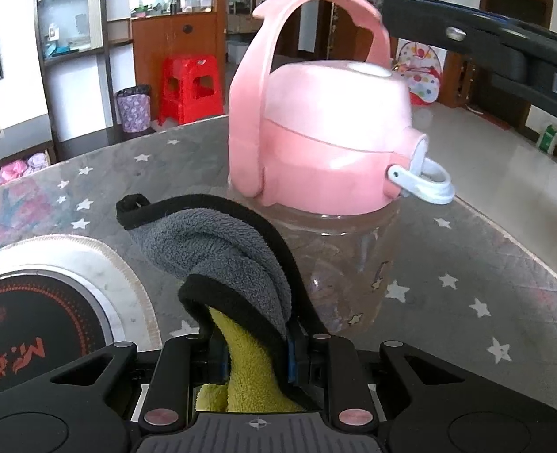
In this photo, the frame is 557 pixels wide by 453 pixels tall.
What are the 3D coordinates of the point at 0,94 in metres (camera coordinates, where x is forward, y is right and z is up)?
(1.425, -1.758, 0.884)

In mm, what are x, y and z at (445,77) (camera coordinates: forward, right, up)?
(3514, 2144, 1903)

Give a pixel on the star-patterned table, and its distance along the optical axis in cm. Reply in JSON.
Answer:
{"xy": [481, 270], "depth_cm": 33.5}

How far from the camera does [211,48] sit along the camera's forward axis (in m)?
2.265

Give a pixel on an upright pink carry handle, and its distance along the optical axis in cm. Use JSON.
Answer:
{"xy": [288, 5], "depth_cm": 11.4}

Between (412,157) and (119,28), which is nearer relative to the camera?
(412,157)

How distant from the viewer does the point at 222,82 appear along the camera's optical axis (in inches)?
90.91

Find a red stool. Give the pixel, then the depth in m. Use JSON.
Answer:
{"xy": [192, 87], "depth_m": 1.977}

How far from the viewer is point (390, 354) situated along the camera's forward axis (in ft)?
0.274

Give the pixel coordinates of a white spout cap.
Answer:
(424, 178)

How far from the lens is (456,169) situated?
2.282 metres

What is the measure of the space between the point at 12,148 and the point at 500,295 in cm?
208.6

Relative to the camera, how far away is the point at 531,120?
3.386 meters

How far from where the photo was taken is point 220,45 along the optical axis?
229.7 centimetres

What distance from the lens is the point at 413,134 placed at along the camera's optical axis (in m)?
0.138

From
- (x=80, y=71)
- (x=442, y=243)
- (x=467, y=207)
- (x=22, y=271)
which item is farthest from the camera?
(x=80, y=71)

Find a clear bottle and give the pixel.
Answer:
(349, 262)

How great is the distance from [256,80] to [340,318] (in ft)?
0.443

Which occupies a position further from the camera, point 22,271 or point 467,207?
point 467,207

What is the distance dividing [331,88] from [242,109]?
3.9 cm

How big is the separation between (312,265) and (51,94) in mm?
2246

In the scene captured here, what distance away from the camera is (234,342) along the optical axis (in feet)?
0.311

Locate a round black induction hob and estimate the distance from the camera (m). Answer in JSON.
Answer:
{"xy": [8, 341], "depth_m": 0.209}
